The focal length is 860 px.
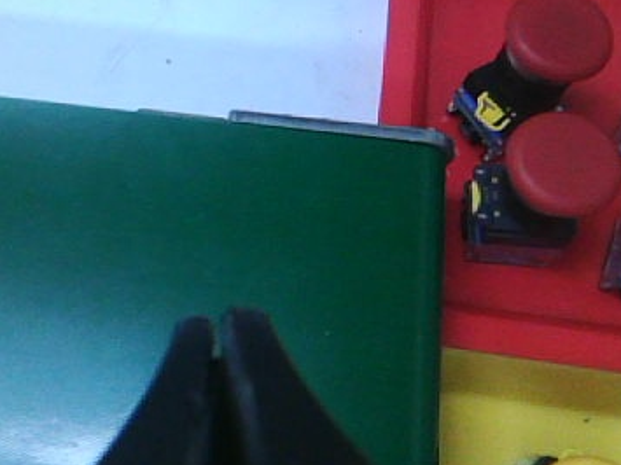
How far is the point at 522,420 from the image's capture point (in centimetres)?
34.7

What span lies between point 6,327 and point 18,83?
0.145m

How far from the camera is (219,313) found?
28.0 centimetres

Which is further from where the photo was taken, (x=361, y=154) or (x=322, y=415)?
(x=361, y=154)

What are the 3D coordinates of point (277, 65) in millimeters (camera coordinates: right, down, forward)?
(-15, -76, 387)

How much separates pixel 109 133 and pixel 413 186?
4.19 inches

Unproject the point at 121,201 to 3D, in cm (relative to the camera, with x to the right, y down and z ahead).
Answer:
(-6.4, -1.0, 28.7)

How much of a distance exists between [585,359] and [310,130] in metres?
0.127

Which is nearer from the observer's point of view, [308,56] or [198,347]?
[198,347]

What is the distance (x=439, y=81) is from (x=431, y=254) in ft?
0.400

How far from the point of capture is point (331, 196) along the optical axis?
294mm

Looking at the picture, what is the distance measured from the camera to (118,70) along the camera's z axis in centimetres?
38.0

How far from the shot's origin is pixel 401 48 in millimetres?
359

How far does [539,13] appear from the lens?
31.5 centimetres

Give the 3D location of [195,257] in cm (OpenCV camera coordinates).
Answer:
(-3.8, 0.9, 28.4)

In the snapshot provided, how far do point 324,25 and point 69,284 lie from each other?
7.27 inches

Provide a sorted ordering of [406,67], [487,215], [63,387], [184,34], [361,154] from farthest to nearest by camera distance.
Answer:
1. [184,34]
2. [406,67]
3. [487,215]
4. [361,154]
5. [63,387]

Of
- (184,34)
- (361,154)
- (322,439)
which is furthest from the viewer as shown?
(184,34)

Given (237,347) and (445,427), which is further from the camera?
(445,427)

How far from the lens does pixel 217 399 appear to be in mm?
93

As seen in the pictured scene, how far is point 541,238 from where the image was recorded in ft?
1.098

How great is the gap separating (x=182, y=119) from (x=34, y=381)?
0.329 ft

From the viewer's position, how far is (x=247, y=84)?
0.383 meters
